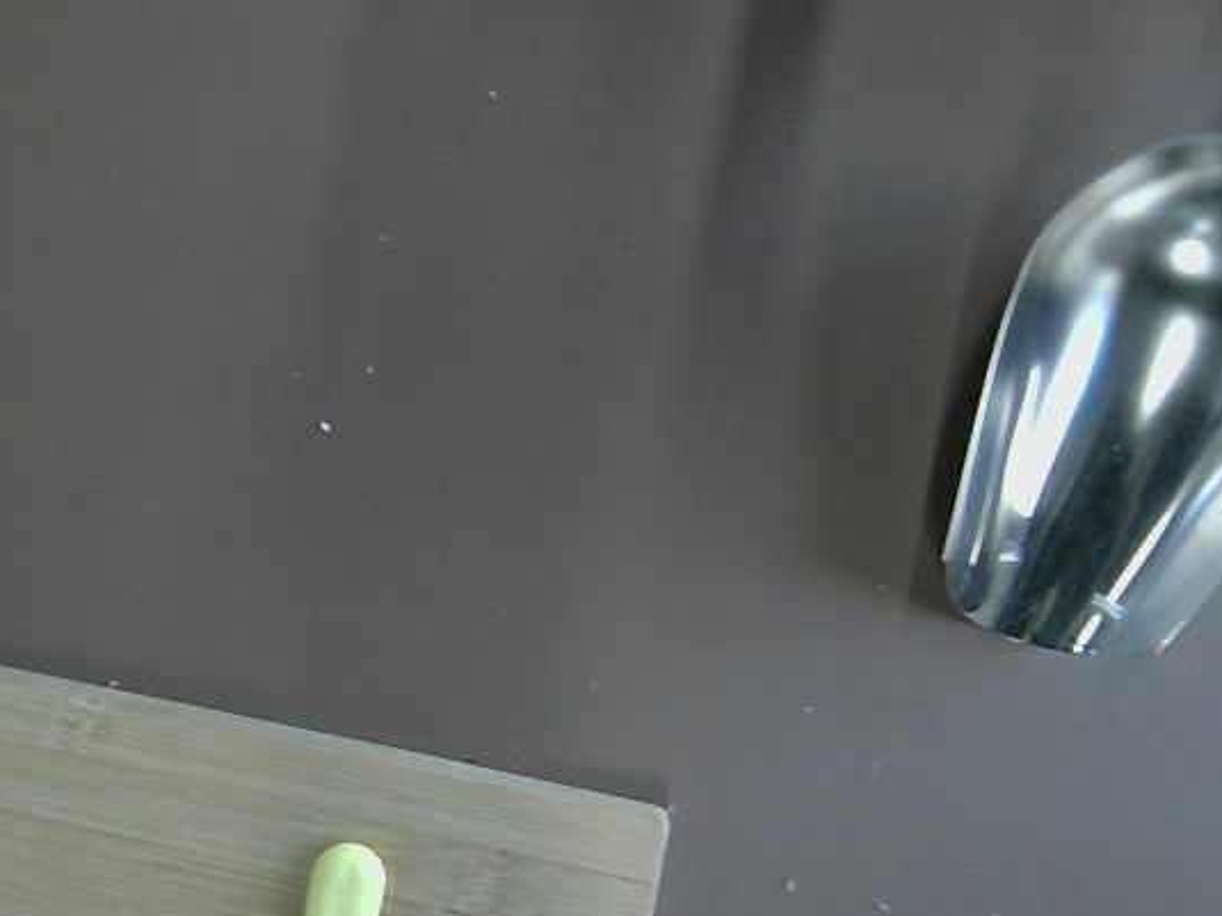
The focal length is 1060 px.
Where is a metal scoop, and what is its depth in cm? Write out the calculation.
Location: (1092, 526)
Edges: (1090, 186), (1090, 652)
Apparent size = 652 - 186 = 466 px
Actual size: about 13.0 cm
Distance from the camera = focal length * actual size / apparent size = 1060 * 13.0 / 466 = 29.6 cm
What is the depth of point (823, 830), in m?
0.329
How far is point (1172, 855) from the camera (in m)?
0.320
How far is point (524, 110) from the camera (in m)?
0.336
